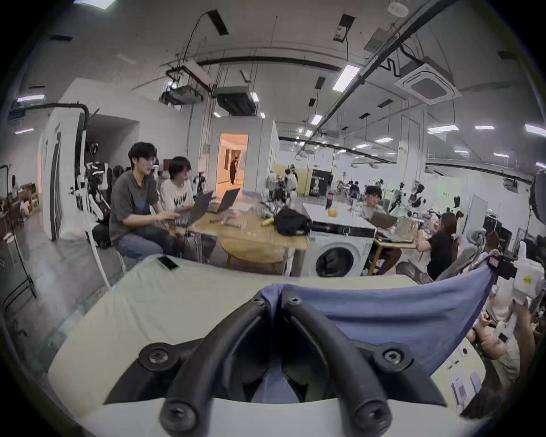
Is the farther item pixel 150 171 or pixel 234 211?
pixel 234 211

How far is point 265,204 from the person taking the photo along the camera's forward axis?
1478mm

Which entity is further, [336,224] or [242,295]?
[336,224]

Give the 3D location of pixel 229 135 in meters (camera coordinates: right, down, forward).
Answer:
(-1.642, -3.159, 5.459)

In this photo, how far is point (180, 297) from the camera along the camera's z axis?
65.1 centimetres

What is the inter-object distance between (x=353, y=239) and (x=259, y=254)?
83.7cm

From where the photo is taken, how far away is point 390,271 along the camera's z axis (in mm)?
1586

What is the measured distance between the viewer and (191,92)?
3.55m

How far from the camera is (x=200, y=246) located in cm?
136.3

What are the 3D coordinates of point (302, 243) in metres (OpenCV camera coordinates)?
(0.197, 0.168, 1.093)

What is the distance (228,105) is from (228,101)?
7.68 inches

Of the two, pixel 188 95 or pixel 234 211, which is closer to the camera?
pixel 234 211

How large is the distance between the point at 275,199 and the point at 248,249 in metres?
1.18

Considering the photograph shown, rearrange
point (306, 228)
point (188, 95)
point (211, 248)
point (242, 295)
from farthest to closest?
1. point (188, 95)
2. point (211, 248)
3. point (306, 228)
4. point (242, 295)

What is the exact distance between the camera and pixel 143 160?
3.010 feet

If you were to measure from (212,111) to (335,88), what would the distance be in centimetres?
437.0

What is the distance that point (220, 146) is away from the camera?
557.7cm

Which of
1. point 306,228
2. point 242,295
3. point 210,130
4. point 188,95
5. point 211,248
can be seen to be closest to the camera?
point 242,295

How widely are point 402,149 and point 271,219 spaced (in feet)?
21.98

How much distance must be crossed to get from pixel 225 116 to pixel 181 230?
228.20 inches

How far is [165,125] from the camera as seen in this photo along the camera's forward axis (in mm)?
3792

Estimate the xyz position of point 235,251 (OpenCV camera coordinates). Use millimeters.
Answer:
(-359, 298, 1468)

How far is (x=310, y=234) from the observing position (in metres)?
1.23
